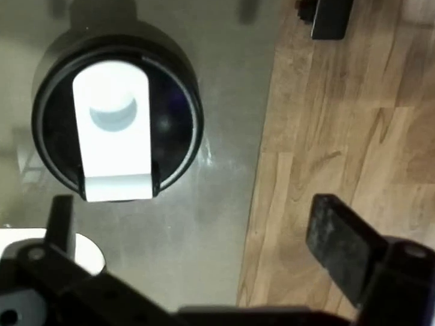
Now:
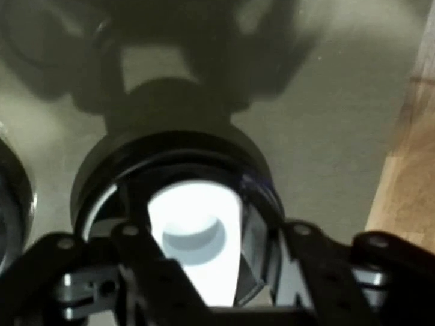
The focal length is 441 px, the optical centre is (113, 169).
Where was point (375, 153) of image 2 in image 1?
[265, 54]
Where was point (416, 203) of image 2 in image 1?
[428, 153]
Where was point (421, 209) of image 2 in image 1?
[433, 160]
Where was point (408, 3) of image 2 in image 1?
out of view
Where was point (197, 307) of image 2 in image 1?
on the gripper
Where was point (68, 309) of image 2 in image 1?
on the gripper
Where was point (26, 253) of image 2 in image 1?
on the gripper
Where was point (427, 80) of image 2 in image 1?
out of view
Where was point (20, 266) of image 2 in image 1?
on the gripper
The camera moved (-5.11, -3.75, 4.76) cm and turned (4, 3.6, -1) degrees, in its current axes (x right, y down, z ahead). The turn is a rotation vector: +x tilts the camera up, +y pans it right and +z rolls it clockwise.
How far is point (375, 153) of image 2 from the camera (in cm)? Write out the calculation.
In image 1: (265, 54)
Lens distortion: small
Corrected for the turn = (265, 54) rotated by (-4, -3.6, 1) degrees = (234, 91)
Parallax in x = 234 − 375 = -141 px
Pixels from centre = 234 − 113 = 121 px
Depth = (focal length × move right − pixels from centre × move ahead) ÷ parallax = (441 × (-5.11) − 121 × 4.76) ÷ (-141) = (-2253.51 − 575.96) ÷ (-141) = -2829.47 ÷ (-141) = 20.1 cm
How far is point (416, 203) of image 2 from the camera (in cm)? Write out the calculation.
In image 1: (428, 153)
Lens distortion: small
Corrected for the turn = (428, 153) rotated by (-4, -3.6, 1) degrees = (388, 189)
Parallax in x = 388 − 416 = -28 px
Pixels from centre = 388 − 113 = 275 px
Depth = (focal length × move right − pixels from centre × move ahead) ÷ parallax = (441 × (-5.11) − 275 × 4.76) ÷ (-28) = (-2253.51 − 1309) ÷ (-28) = -3562.51 ÷ (-28) = 127.2 cm
